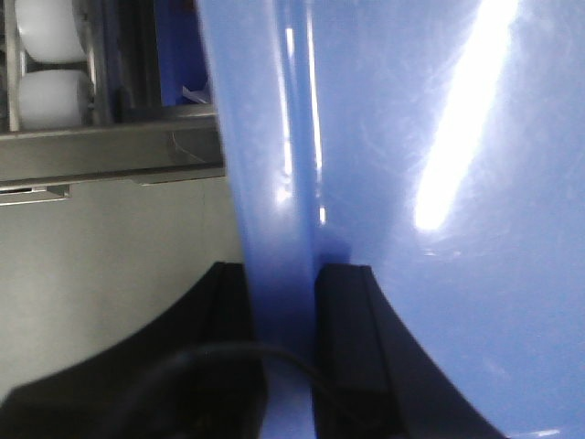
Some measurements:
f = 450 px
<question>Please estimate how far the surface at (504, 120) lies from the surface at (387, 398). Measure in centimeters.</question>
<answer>about 8.8 centimeters</answer>
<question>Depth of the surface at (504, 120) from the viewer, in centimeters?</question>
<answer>about 12.3 centimeters</answer>
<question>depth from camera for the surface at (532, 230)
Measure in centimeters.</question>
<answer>about 13.5 centimeters</answer>
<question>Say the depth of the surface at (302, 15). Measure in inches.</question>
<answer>about 4.5 inches</answer>
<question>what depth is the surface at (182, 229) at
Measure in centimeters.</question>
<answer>about 97.3 centimeters</answer>
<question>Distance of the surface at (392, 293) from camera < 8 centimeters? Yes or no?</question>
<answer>no</answer>
